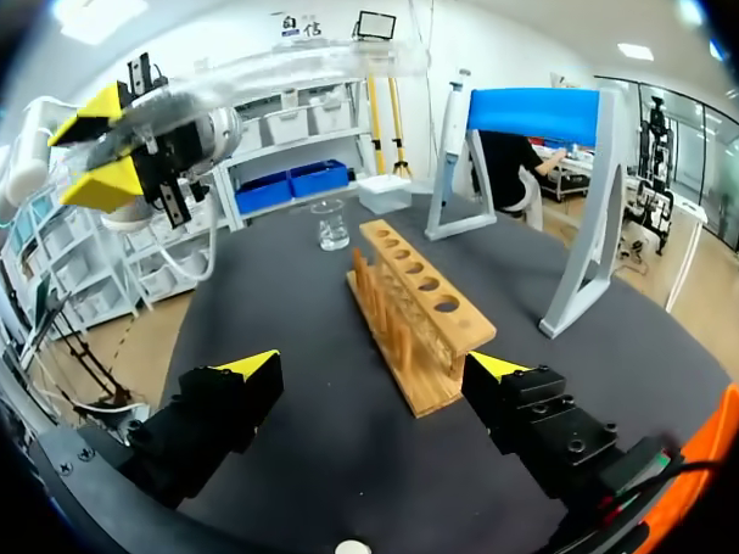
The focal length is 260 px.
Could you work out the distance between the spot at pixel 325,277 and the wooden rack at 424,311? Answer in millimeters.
245 mm
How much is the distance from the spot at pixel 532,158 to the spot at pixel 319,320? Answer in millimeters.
1700 mm
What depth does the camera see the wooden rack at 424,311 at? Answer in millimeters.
198 mm
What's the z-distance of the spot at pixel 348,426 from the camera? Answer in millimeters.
202 mm
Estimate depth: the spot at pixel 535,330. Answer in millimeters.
248 mm
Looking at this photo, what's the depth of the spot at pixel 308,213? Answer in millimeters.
701 mm
